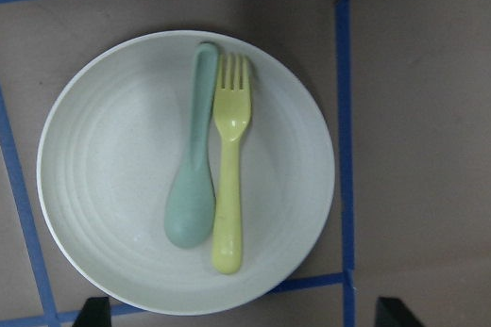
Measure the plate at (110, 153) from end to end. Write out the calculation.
Actual size ~ 20.7 cm
Endpoints: (37, 172), (333, 172)
Size in the image = 333 - 37 = 296 px
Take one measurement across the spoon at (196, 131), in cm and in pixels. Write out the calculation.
Actual size ~ 15.2 cm
Endpoints: (186, 246), (205, 43)
Size in the image = sqrt((205 - 186)**2 + (246 - 43)**2) = 204 px
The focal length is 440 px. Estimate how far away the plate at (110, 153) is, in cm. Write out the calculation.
Distance = focal length * actual size / size in the image = 440 * 20.7 / 296 = 30.8 cm
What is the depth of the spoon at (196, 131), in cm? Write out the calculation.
Distance = focal length * actual size / size in the image = 440 * 15.2 / 204 = 32.8 cm
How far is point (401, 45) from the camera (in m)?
0.308
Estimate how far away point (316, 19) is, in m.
0.298
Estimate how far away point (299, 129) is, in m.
0.321
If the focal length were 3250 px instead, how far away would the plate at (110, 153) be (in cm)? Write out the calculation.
Distance = focal length * actual size / size in the image = 3250 * 20.7 / 296 = 227.3 cm
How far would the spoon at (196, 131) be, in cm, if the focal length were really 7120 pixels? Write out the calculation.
Distance = focal length * actual size / size in the image = 7120 * 15.2 / 204 = 530.5 cm
